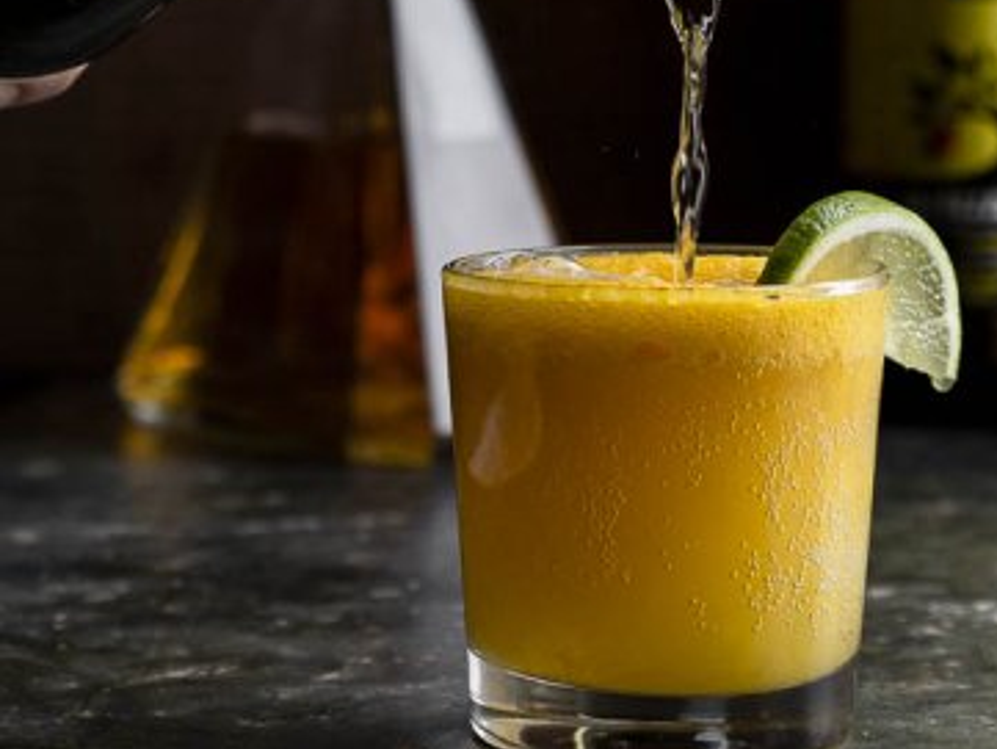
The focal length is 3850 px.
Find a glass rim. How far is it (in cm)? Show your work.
Position in the image: (708, 250)
Endpoints: (448, 261), (885, 283)
Span in pixels = sqrt((885 - 448)^2 + (283 - 261)^2) = 438 px
Real span: about 8.2 cm
Depth = focal length * real span / span in pixels = 3850 * 8.2 / 438 = 72.1 cm
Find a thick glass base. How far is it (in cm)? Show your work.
Position in the image: (653, 722)
Endpoints: (470, 719), (849, 725)
Span in pixels = sqrt((849 - 470)^2 + (725 - 719)^2) = 379 px
Real span: about 7.0 cm
Depth = focal length * real span / span in pixels = 3850 * 7.0 / 379 = 71.1 cm
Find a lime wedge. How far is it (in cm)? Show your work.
Position in the image: (898, 255)
Endpoints: (805, 211), (959, 341)
Span in pixels = sqrt((959 - 805)^2 + (341 - 211)^2) = 202 px
Real span: about 3.9 cm
Depth = focal length * real span / span in pixels = 3850 * 3.9 / 202 = 74.3 cm
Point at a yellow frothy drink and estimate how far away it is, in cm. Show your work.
Position in the image: (661, 482)
Endpoints: (661, 719), (666, 250)
Span in pixels = sqrt((666 - 661)^2 + (719 - 250)^2) = 469 px
Real span: about 8.6 cm
Depth = focal length * real span / span in pixels = 3850 * 8.6 / 469 = 70.6 cm
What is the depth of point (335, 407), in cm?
101.6
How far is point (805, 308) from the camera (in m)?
0.701
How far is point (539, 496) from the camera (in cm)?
70.5
